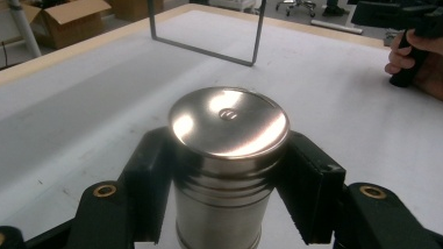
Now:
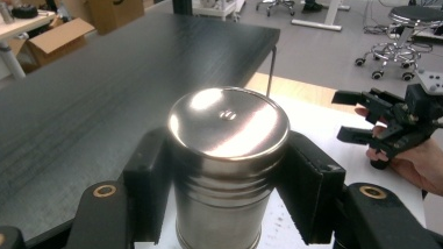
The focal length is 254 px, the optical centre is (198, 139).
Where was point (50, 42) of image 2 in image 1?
[65, 15]
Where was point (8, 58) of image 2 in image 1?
[19, 18]
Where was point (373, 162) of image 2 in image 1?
[394, 77]
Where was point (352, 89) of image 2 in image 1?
[369, 86]
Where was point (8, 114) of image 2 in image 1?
out of view
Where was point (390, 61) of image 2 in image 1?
hidden
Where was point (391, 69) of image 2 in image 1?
hidden
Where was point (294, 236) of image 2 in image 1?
hidden
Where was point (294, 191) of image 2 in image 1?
on the gripper
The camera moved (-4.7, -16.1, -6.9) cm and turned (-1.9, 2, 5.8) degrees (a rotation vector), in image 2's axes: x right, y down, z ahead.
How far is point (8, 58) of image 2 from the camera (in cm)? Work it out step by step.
In image 1: (19, 18)
Lens distortion: small
With the camera's turn undone = (19, 18) rotated by (1.9, -2, -5.8) degrees = (-10, 24)
Disparity in y = 24 - 58 = -34 px
Pixels from centre = 24 - 139 = -115 px
Depth = (focal length * move down - pixels from centre * move ahead) / disparity = (254 * (-16.1) - (-115) * (-6.9)) / (-34) = (-4089.4 - 793.5) / (-34) = -4882.9 / (-34) = 143.6 cm
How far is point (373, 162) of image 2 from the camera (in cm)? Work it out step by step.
In image 1: (394, 77)
Lens distortion: small
With the camera's turn undone = (394, 77) rotated by (1.9, -2, -5.8) degrees = (375, 51)
Disparity in y = 51 - 162 = -111 px
Pixels from centre = 51 - 139 = -88 px
Depth = (focal length * move down - pixels from centre * move ahead) / disparity = (254 * (-16.1) - (-88) * (-6.9)) / (-111) = (-4089.4 - 607.2) / (-111) = -4696.6 / (-111) = 42.3 cm
